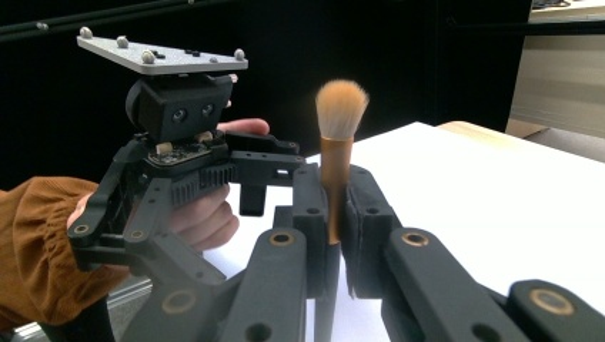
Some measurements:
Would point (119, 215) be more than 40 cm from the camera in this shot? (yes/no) no
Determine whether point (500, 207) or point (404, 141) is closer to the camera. point (500, 207)
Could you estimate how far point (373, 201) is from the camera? approximately 8.3 cm
